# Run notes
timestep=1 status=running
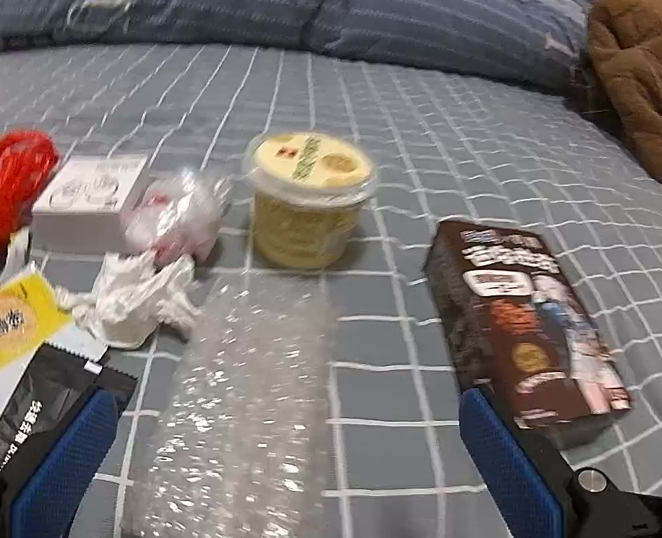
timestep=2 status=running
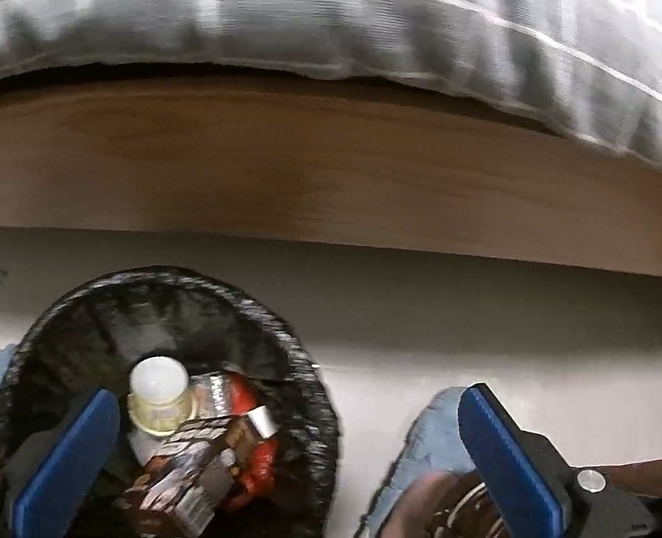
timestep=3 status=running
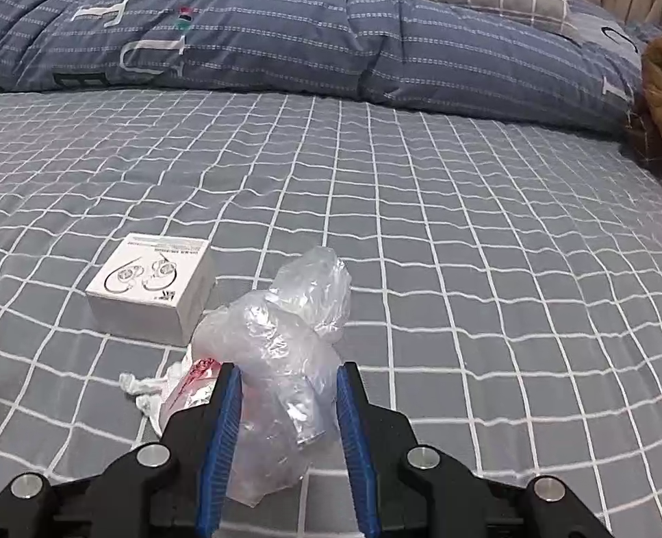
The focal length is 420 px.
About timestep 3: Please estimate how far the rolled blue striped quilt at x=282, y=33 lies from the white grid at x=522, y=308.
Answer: Approximately 60.1cm.
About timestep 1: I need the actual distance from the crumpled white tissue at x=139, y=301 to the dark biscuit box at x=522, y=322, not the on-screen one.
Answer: Approximately 20.5cm.
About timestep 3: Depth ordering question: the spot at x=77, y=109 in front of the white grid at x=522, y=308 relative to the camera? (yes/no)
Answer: No.
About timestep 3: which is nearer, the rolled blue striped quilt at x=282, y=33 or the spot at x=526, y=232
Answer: The spot at x=526, y=232 is closer to the camera.
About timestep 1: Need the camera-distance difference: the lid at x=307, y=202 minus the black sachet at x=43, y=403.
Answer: 7.3cm, approximately.
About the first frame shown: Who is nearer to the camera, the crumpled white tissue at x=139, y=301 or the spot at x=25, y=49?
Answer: the crumpled white tissue at x=139, y=301
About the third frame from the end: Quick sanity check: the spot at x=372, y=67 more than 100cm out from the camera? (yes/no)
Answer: No.
